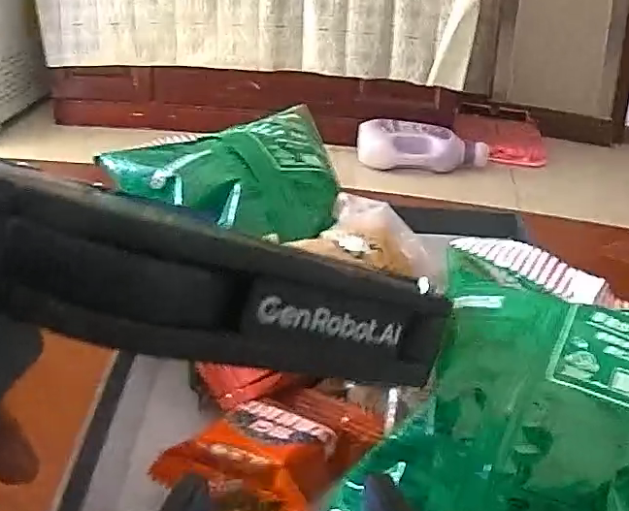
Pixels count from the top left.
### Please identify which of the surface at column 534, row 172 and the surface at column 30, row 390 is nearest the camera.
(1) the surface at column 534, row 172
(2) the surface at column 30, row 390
2

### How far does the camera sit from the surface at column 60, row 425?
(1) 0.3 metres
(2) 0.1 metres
1

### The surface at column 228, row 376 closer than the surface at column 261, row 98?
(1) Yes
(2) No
1

